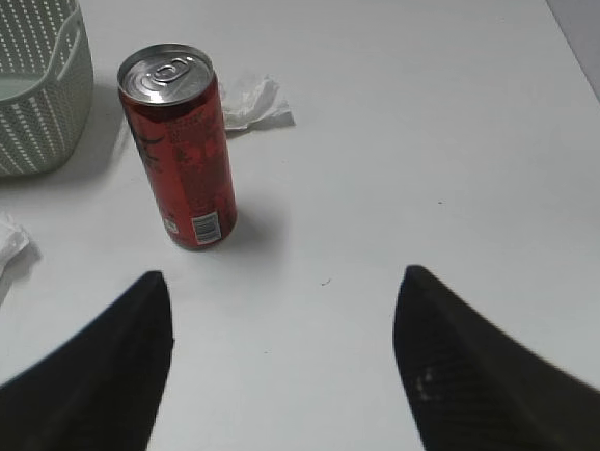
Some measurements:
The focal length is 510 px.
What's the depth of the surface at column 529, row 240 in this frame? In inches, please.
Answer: around 14.9 inches
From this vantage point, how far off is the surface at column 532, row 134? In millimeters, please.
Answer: around 443 millimeters
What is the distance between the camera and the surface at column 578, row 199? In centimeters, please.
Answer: around 40.1 centimeters
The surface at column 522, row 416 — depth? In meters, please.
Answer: around 0.068 meters
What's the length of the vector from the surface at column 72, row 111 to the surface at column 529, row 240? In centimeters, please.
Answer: around 36.0 centimeters
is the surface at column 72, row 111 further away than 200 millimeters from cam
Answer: yes
